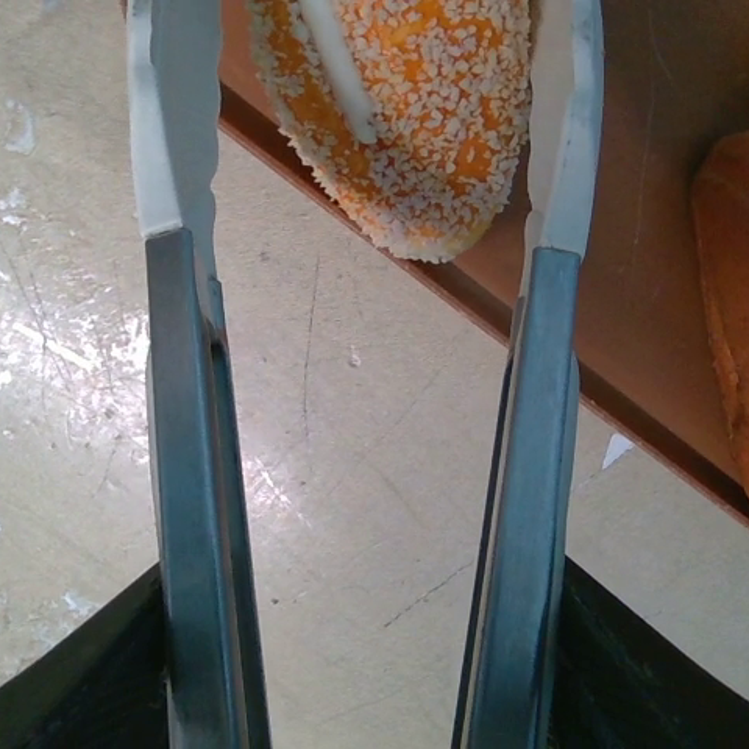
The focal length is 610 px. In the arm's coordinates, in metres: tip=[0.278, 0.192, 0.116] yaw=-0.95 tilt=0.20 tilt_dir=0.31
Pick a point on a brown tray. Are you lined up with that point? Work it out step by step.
Brown tray: at (692, 74)
Where the gripper would land: (343, 375)
Offset right in the picture ≈ 0.101 m
Offset up in the picture ≈ 0.090 m
Picture right, in the arm's axes = (cos(yaw), sin(yaw)) = (cos(-0.95), sin(-0.95)) = (0.582, -0.813)
Picture up, in the arm's axes = (-sin(yaw), cos(yaw)) = (0.813, 0.582)
Move = offset right × picture right + offset up × picture up = 0.101 × (0.582, -0.813) + 0.090 × (0.813, 0.582) = (0.132, -0.030) m
Target = tip + move = (0.278, 0.192) + (0.132, -0.030) = (0.410, 0.162) m
Length of the move = √(0.132² + (-0.030)²) = 0.135 m
Lined up (within 0.02 m)? 0.135 ≥ 0.02, so no
